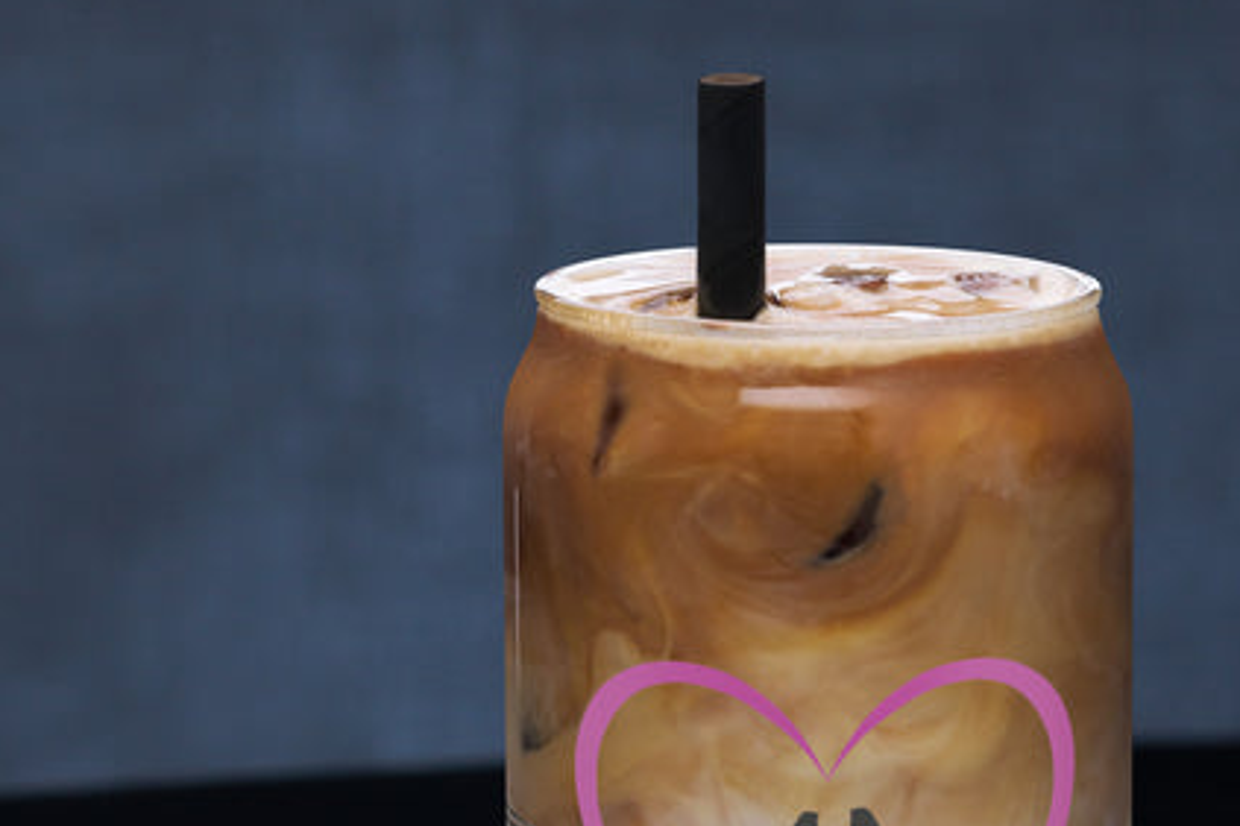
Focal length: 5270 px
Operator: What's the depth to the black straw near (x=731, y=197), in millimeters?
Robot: 621 millimeters.
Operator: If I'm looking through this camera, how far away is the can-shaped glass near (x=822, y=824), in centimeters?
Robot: 62.2 centimeters.
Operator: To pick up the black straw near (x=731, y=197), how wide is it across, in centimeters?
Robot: 0.7 centimeters.
